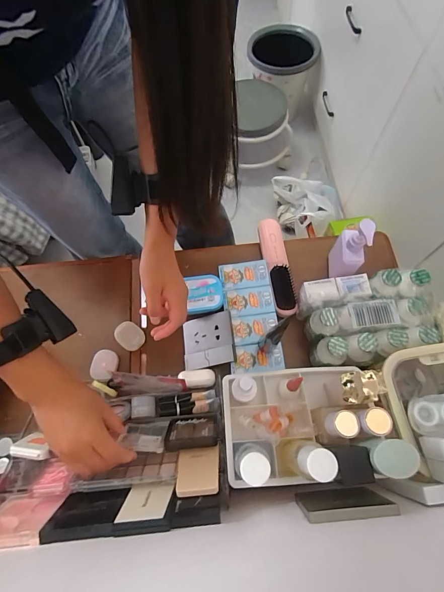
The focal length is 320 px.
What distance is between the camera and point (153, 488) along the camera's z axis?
37.4cm

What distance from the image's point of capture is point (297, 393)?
0.454m

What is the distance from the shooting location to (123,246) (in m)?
0.740

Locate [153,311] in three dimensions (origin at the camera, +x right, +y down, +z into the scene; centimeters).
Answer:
(-9.4, 2.2, 43.5)

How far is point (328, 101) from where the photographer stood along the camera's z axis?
118.7cm

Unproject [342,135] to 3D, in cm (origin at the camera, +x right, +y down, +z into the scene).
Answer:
(41.8, -56.0, 110.4)

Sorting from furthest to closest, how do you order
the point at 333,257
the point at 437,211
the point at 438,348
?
the point at 437,211
the point at 333,257
the point at 438,348

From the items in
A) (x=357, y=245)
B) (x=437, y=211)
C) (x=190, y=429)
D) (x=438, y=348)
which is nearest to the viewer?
(x=438, y=348)

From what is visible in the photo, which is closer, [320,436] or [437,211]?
[320,436]

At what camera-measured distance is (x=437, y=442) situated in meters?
0.328

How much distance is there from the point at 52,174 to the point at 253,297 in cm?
38.2

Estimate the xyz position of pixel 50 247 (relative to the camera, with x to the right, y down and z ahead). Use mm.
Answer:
(-564, -160, 1043)

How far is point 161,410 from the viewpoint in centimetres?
47.7

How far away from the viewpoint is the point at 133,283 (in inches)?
23.75

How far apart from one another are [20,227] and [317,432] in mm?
1020

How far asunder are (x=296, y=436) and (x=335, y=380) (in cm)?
10.5

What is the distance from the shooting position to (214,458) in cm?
40.2

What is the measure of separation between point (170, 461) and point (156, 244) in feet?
0.915

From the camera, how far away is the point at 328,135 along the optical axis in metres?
1.221

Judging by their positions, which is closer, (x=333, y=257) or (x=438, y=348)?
(x=438, y=348)

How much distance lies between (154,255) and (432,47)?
2.377 ft

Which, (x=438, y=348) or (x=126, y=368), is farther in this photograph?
(x=126, y=368)

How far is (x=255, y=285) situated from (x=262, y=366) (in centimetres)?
14.1
